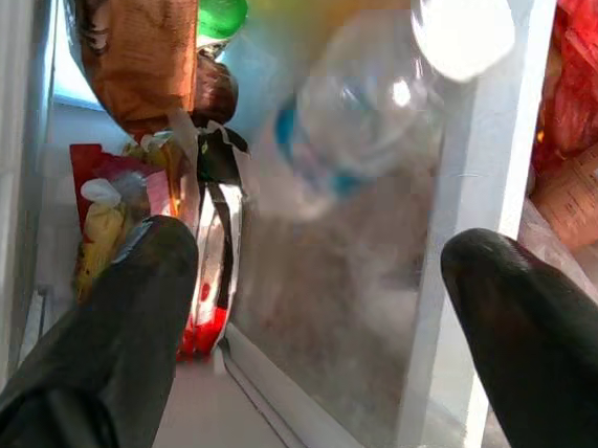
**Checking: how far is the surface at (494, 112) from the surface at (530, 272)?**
8.1 centimeters

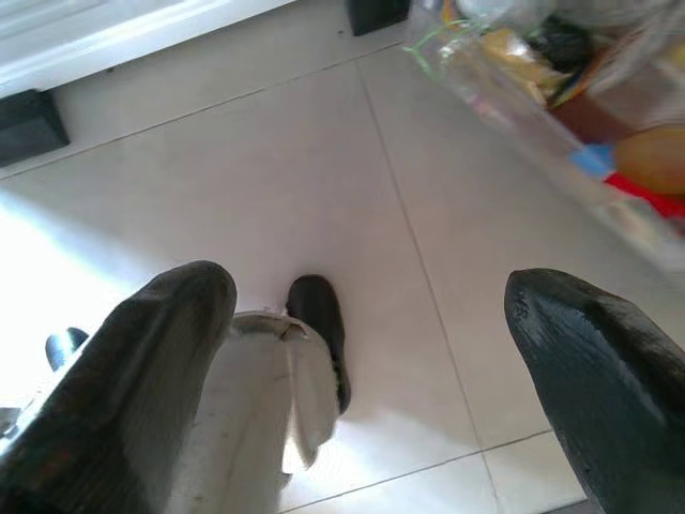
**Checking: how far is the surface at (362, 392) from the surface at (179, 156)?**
44.0 centimeters

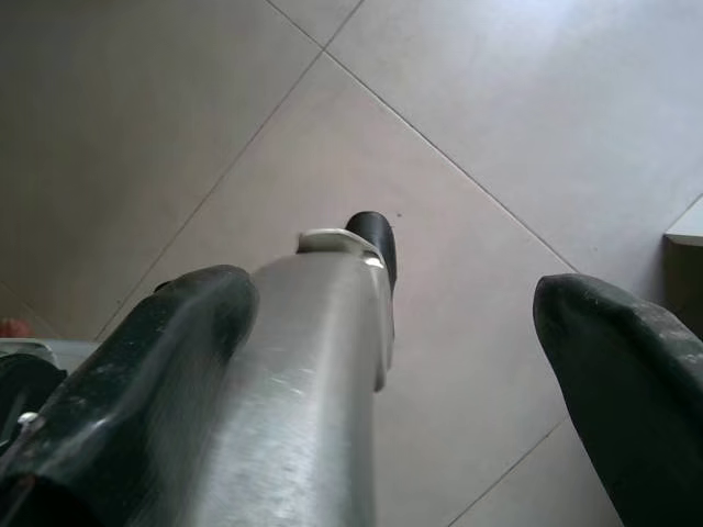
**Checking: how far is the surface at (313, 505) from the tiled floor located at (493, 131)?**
58.2 centimeters

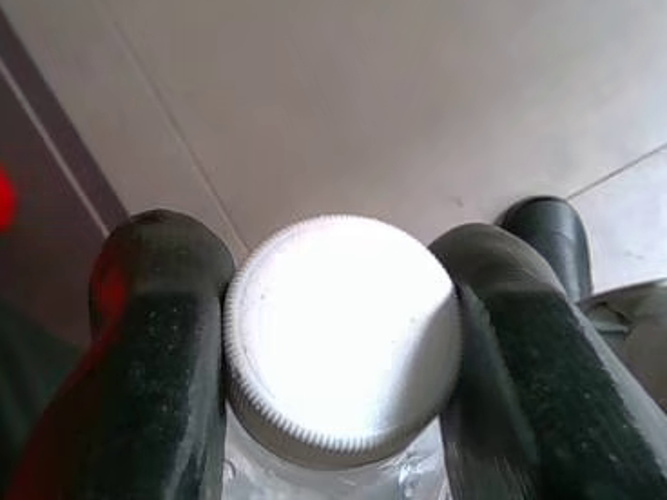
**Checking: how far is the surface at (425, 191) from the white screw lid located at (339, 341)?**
56.4 centimeters

